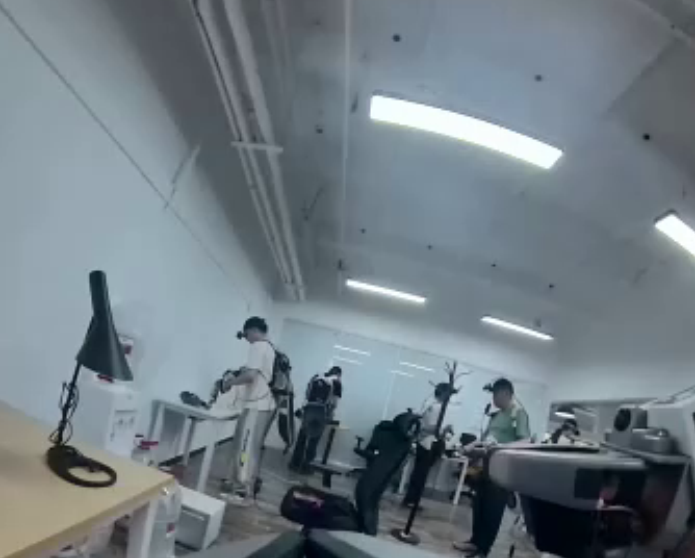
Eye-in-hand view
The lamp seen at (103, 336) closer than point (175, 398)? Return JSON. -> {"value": true}
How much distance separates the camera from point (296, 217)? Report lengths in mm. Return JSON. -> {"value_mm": 4101}
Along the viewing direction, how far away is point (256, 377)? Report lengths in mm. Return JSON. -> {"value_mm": 2560}
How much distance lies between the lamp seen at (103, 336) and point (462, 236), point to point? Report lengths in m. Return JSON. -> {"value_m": 4.693}
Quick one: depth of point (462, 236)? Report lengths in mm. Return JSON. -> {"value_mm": 4658}
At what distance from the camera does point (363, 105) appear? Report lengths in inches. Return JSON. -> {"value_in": 119.0}
